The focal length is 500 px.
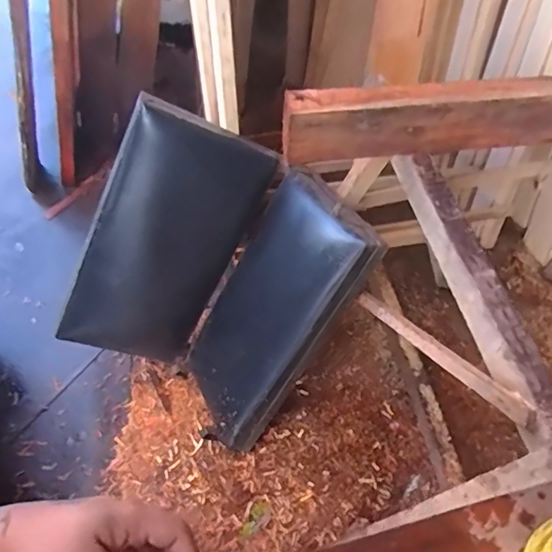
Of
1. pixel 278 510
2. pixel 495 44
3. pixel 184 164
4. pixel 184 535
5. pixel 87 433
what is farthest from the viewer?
pixel 495 44

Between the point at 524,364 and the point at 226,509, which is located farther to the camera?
the point at 226,509

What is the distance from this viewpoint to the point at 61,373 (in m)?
1.50

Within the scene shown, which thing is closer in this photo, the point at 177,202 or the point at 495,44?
the point at 177,202

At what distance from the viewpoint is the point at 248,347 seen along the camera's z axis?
50.90 inches

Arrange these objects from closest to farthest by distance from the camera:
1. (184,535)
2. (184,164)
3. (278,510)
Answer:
1. (184,535)
2. (184,164)
3. (278,510)

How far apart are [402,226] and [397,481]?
0.71 metres

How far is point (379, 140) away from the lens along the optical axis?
3.281ft

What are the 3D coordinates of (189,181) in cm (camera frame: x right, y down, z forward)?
(-20.4, -22.4, 117.7)

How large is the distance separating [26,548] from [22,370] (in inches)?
50.11

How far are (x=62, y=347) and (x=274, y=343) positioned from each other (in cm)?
71.9

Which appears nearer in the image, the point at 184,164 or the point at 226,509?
the point at 184,164

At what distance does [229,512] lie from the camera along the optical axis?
4.233 ft

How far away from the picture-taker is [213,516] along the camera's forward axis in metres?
1.28

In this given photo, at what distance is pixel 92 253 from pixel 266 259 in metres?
0.43

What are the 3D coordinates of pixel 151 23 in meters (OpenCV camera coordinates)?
(-0.426, -0.862, 1.702)

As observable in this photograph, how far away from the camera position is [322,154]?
1.02 m

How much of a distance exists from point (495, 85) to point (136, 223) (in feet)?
2.76

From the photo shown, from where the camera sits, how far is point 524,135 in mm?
1044

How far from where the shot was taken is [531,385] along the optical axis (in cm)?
74.8

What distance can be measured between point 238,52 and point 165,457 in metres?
1.34

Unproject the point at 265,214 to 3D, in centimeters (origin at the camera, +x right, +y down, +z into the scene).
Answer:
(-2.9, -16.3, 131.4)

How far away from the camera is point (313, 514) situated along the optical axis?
1.27m
